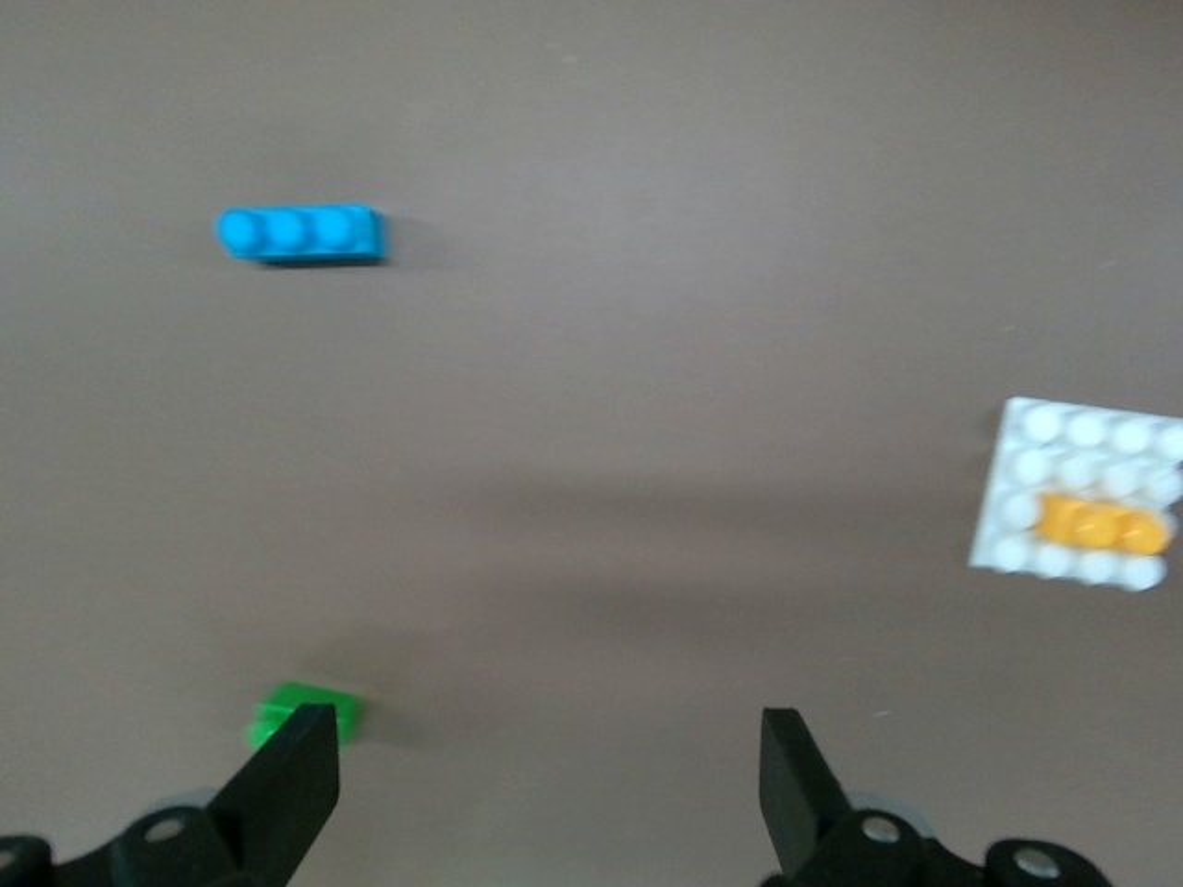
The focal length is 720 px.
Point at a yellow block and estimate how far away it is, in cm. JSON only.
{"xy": [1069, 522], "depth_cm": 50.1}
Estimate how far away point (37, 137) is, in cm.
50.7
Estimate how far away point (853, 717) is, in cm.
55.9
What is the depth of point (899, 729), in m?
0.560
